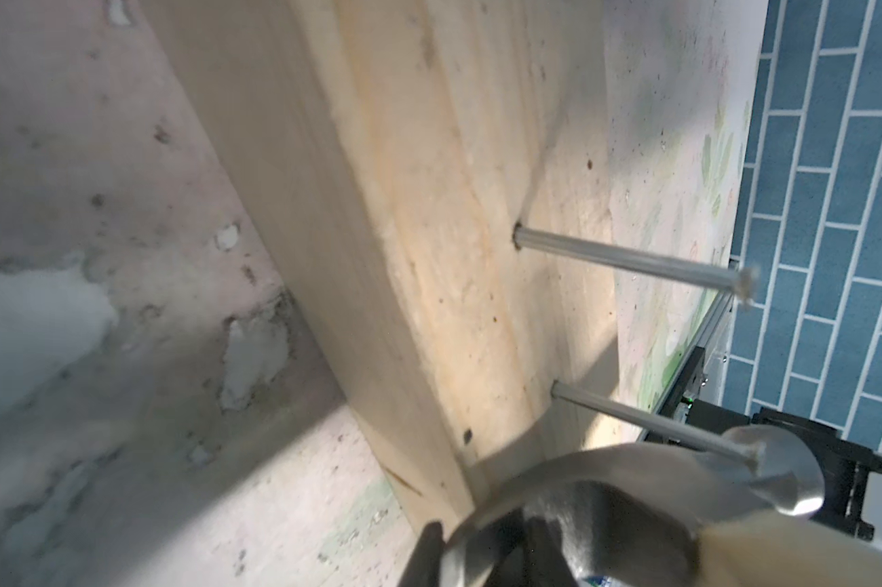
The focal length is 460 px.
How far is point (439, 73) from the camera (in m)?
0.069
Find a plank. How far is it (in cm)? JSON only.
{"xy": [376, 29], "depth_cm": 5.9}
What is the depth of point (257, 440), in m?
0.098
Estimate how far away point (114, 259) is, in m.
0.073
